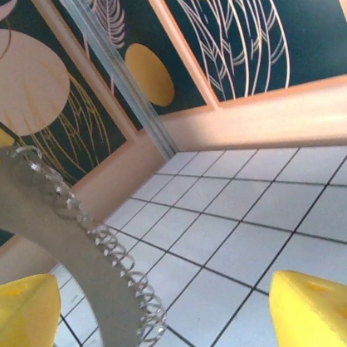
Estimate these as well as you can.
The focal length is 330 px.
(1) What is the depth gap between the gripper fingertips and the strap at 17,214, along the approach direction only in mm? Number only.
Solution: 74
(2) Left or right: where is the strap at 17,214 relative to the jaws?
Solution: left
